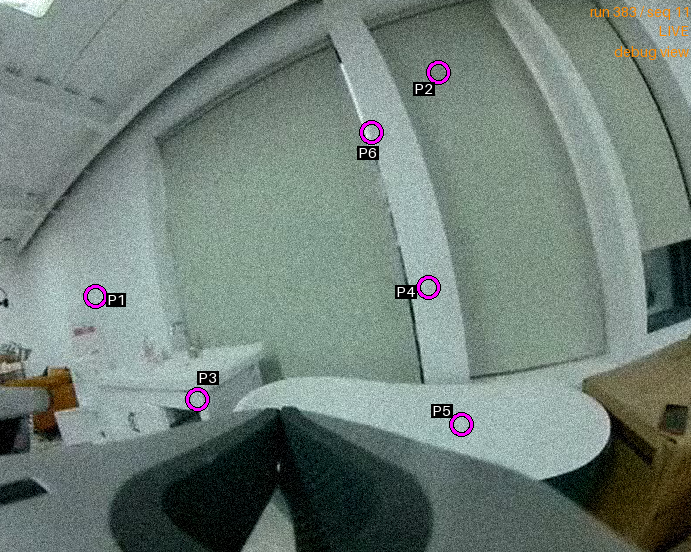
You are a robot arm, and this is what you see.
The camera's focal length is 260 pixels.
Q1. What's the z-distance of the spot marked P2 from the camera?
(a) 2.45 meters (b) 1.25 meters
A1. (b)

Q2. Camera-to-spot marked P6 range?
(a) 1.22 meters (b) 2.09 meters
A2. (a)

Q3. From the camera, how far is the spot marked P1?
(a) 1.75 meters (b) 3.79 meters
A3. (a)

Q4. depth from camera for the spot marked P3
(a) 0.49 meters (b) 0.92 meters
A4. (b)

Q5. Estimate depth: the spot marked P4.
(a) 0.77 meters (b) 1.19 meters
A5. (b)

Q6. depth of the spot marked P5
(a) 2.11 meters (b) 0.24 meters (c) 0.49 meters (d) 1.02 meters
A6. (d)

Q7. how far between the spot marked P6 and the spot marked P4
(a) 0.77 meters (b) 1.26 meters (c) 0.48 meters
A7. (a)

